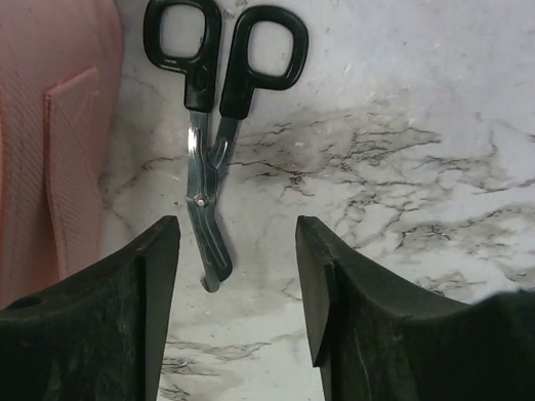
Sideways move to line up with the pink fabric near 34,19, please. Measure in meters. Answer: left 0.051 m
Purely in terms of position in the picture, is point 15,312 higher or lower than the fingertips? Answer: lower
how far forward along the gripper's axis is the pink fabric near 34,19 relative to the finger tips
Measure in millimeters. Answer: ~18 mm
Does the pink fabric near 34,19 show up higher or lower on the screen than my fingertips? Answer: higher
